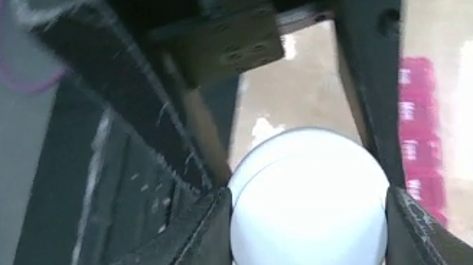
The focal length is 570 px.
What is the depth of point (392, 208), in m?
0.129
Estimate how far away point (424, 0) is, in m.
0.450
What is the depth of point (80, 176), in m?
0.433
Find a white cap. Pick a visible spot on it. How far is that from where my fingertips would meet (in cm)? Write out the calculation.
Where the fingertips would meet: pixel (310, 201), depth ≈ 14.9 cm
White cap: pixel (309, 225), depth ≈ 13.7 cm
Ahead = object depth - fingertip depth = 13.7 - 14.9 = -1.2 cm
Right of the fingertips ≈ 0.0 cm
Down from the fingertips ≈ 0.4 cm
Total distance = √(ahead² + right² + down²) = √((-1.2)² + 0.0² + 0.4²) = 1.3 cm
